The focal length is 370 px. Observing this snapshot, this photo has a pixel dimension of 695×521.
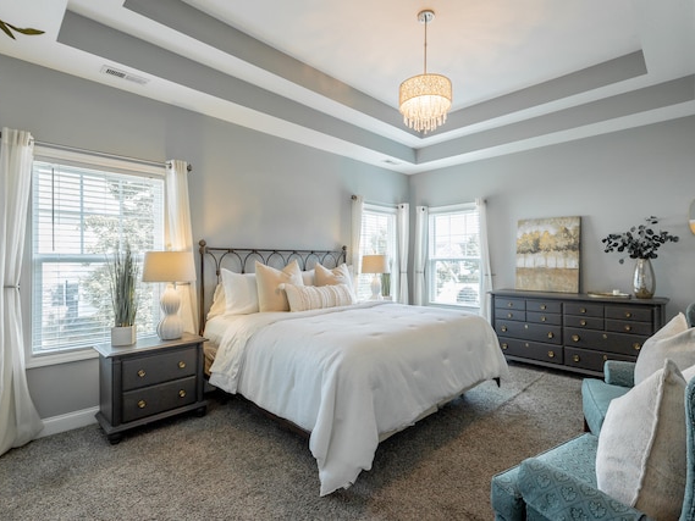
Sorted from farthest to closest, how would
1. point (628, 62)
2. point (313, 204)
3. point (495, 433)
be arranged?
1. point (313, 204)
2. point (628, 62)
3. point (495, 433)

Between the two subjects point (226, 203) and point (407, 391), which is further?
point (226, 203)

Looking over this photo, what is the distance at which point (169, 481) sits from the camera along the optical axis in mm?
2210

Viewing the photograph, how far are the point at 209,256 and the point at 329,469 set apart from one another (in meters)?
2.43

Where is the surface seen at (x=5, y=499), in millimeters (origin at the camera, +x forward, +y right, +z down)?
(2062, -1868, 1308)

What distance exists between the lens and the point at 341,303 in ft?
12.6

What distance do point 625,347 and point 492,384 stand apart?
4.46 ft

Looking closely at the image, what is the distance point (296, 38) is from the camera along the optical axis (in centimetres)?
315

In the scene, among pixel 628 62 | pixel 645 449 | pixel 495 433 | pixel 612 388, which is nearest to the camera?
pixel 645 449

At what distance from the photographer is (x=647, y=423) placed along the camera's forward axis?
41.8 inches

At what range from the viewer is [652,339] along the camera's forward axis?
2.02 m

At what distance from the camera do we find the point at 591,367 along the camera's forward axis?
12.7ft

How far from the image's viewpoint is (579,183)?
4.38m

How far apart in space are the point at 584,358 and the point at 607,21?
312 centimetres

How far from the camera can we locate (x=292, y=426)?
2483mm

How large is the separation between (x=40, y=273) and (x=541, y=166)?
5.26m

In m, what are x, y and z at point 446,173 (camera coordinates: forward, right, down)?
(5.59, 1.50, -1.31)

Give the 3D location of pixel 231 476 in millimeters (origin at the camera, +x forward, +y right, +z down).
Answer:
(2257, -699, 1305)

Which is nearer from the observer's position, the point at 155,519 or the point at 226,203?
the point at 155,519

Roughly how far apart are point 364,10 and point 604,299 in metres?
3.52

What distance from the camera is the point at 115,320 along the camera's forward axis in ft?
9.51

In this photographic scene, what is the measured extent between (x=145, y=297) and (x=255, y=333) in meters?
1.21
